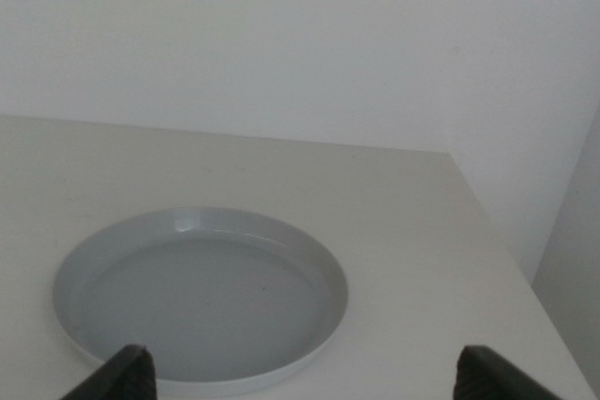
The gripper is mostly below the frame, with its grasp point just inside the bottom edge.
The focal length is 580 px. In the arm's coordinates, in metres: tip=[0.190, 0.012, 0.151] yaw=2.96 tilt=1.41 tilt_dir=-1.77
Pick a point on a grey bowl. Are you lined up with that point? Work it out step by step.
Grey bowl: at (199, 297)
Where the gripper would land if lowered vertically: below the image
Error right in the image ~ -0.048 m
Error up in the image ~ 0.230 m
Image right, in the arm's axes = (cos(yaw), sin(yaw)) = (cos(2.96), sin(2.96)) = (-0.984, 0.181)
Image up, in the arm's axes = (-sin(yaw), cos(yaw)) = (-0.181, -0.984)
Move = error right * image right + error up * image up = -0.048 * (-0.984, 0.181) + 0.230 * (-0.181, -0.984) = (0.006, -0.235) m
Goal = tip + move = (0.190, 0.012) + (0.006, -0.235) = (0.196, -0.223) m
Length of the move = sqrt(0.006**2 + (-0.235)**2) = 0.235 m
Lined up (within 0.02 m)? 0.235 >= 0.02, so no
